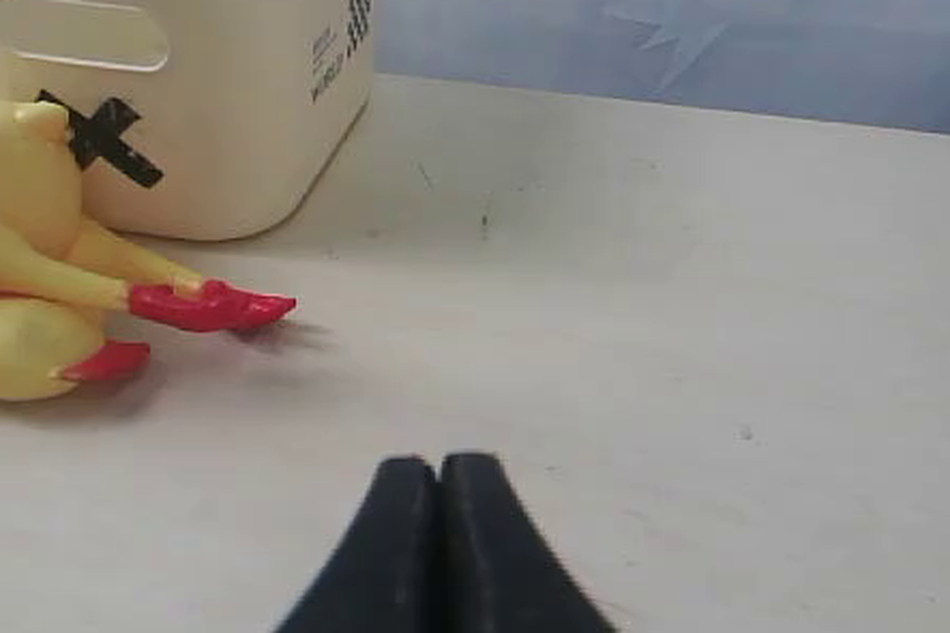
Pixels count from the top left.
the red feet near column 219, row 305 forward separation from fingertips along the gripper's pointing direction:
29.2 cm
the red feet near column 219, row 305 left-right offset from the fingertips:
8.5 cm to the left
